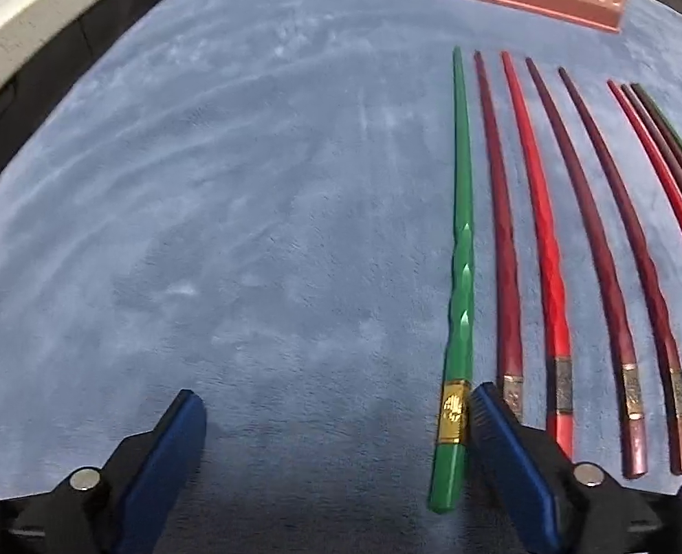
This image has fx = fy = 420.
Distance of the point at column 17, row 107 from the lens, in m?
0.223 meters

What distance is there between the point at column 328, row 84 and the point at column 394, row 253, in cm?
10.9 centimeters

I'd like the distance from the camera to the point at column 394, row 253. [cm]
15.1 centimeters

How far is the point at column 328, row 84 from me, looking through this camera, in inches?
8.0 inches

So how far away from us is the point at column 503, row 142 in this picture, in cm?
18.4 centimeters

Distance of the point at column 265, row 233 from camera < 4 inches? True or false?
false

